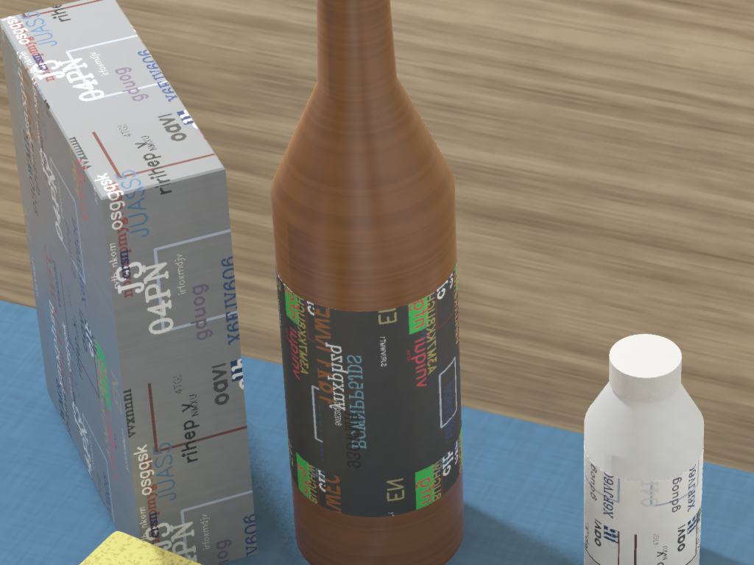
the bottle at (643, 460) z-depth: 1.20 meters
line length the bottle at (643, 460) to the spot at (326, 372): 0.14 meters
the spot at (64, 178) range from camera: 1.21 meters
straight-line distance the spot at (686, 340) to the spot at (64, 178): 0.38 meters
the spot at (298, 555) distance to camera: 1.28 meters
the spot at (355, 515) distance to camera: 1.24 meters
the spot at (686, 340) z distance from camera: 1.45 meters
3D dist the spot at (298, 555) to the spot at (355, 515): 0.05 meters
